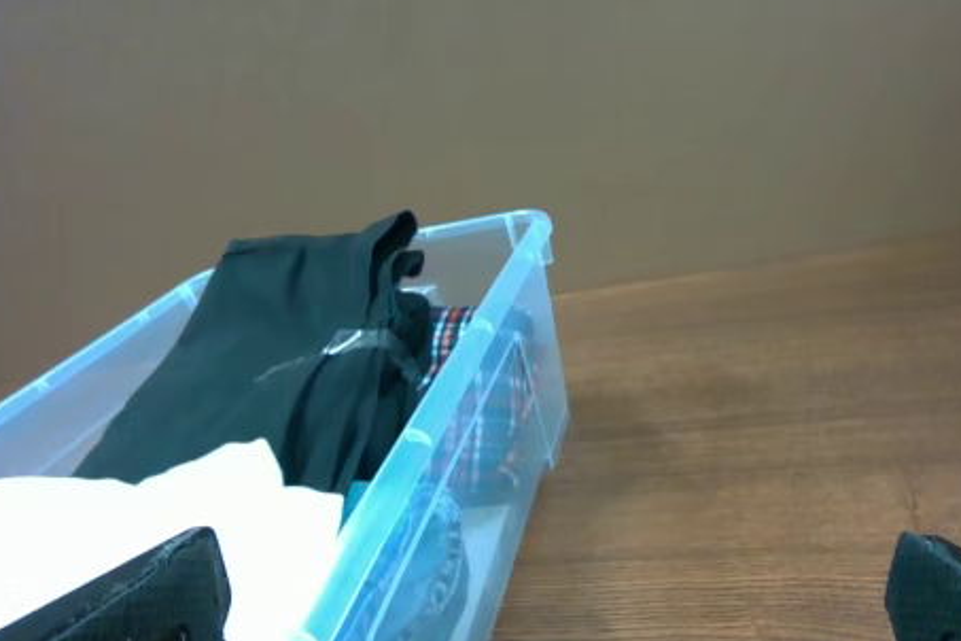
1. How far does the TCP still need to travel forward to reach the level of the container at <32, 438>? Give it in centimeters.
Around 22.6 centimeters forward.
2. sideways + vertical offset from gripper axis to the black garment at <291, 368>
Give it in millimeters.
You'd move 135 millimeters left and 87 millimeters down.
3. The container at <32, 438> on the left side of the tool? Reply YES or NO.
YES
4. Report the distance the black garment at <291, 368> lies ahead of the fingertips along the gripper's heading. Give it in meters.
Roughly 0.210 meters ahead of the tips.
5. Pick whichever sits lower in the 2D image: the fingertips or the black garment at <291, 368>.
The fingertips are lower in the 2D image.
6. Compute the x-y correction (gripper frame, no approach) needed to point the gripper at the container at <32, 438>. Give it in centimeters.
You'd move 28.8 centimeters left and 13.9 centimeters down.
